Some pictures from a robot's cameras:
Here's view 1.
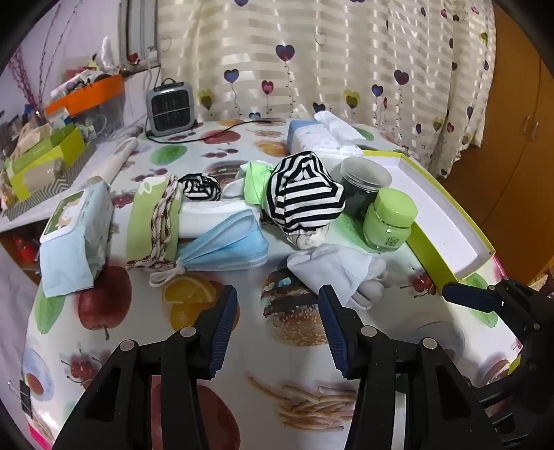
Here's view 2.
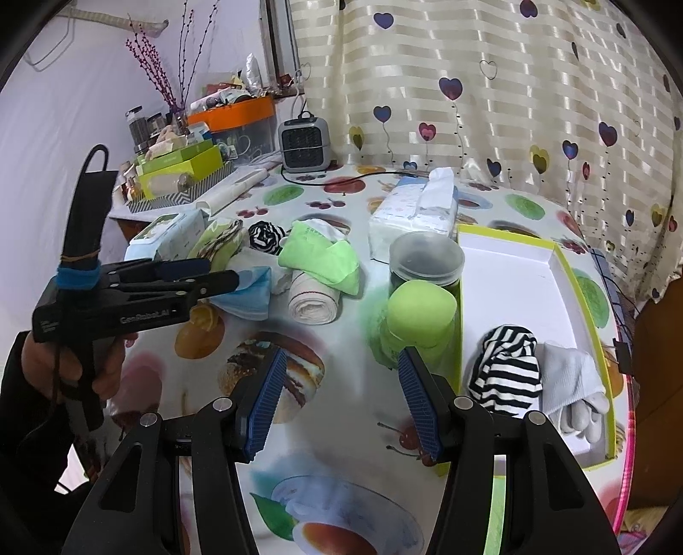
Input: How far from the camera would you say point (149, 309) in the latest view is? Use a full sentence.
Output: In camera coordinates, point (149, 309) in the latest view has a depth of 13.0 cm.
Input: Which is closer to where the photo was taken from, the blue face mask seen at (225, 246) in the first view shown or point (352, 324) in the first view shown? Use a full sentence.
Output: In the comparison between the blue face mask seen at (225, 246) in the first view shown and point (352, 324) in the first view shown, the closer to the camera is point (352, 324) in the first view shown.
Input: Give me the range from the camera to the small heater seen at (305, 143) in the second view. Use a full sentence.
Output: The scene depth at the small heater seen at (305, 143) in the second view is 53.8 cm.
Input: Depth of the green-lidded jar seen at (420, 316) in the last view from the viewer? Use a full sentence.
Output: The depth of the green-lidded jar seen at (420, 316) in the last view is 17.3 cm.
